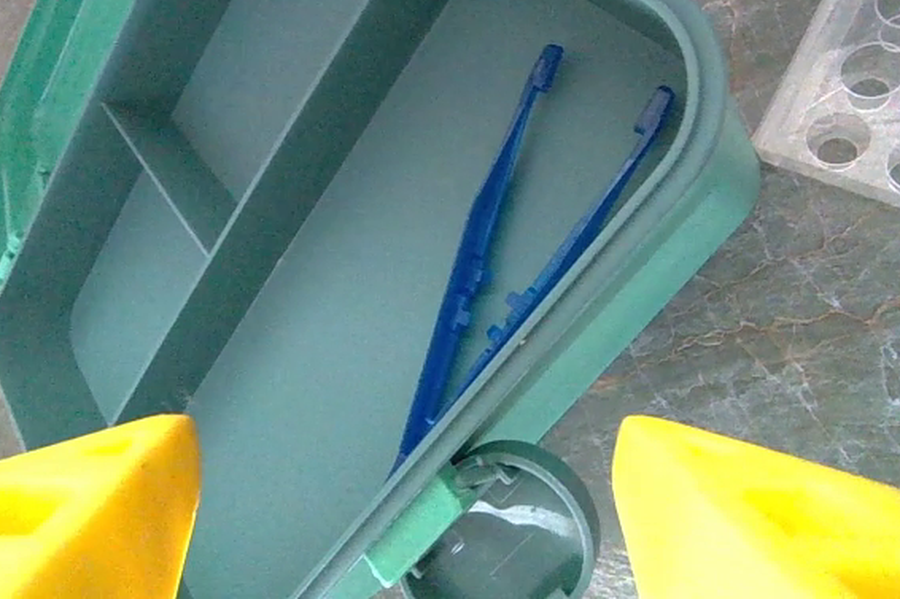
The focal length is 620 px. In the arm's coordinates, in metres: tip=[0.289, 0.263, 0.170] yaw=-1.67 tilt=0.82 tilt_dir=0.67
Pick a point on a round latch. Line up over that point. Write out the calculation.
Round latch: at (519, 536)
Going straight down, the gripper lands at: (486, 418)
Error right in the picture ≈ -0.006 m, ignoring height (the point only appears right of the landing spot because of the viewpoint)
Error up in the picture ≈ -0.030 m
Picture right, in the arm's axes = (cos(yaw), sin(yaw)) = (cos(-1.67), sin(-1.67)) = (-0.099, -0.995)
Picture up, in the arm's axes = (-sin(yaw), cos(yaw)) = (0.995, -0.099)
Move = error right * picture right + error up * picture up = -0.006 * (-0.099, -0.995) + (-0.030) * (0.995, -0.099) = (-0.029, 0.009) m
Target = tip + move = (0.289, 0.263) + (-0.029, 0.009) = (0.260, 0.272) m
Distance to move = sqrt((-0.029)^2 + 0.009^2) = 0.030 m
Lined up before moving (within 0.02 m)? 0.030 >= 0.02, so no
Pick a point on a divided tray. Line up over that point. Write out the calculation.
Divided tray: at (288, 154)
Going straight down, the gripper lands at: (486, 418)
Error right in the picture ≈ -0.058 m
Error up in the picture ≈ 0.056 m
Picture right, in the arm's axes = (cos(yaw), sin(yaw)) = (cos(-1.67), sin(-1.67)) = (-0.099, -0.995)
Picture up, in the arm's axes = (-sin(yaw), cos(yaw)) = (0.995, -0.099)
Move = error right * picture right + error up * picture up = -0.058 * (-0.099, -0.995) + 0.056 * (0.995, -0.099) = (0.061, 0.052) m
Target = tip + move = (0.289, 0.263) + (0.061, 0.052) = (0.350, 0.315) m
Distance to move = sqrt(0.061^2 + 0.052^2) = 0.080 m
Lined up before moving (within 0.02 m)? 0.080 >= 0.02, so no
